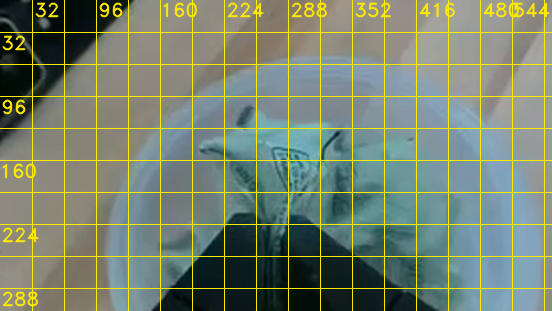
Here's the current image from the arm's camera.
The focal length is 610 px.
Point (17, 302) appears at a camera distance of 24.2 centimetres.
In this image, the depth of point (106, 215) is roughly 25.9 centimetres.
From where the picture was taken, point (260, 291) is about 8.0 centimetres away.
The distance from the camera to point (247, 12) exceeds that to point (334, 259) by 22.4 centimetres.
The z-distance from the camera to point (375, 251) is 14.1 centimetres.
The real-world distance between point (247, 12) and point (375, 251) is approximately 19.9 centimetres.
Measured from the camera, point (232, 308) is 7.2 centimetres away.
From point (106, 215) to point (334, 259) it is 19.0 centimetres.
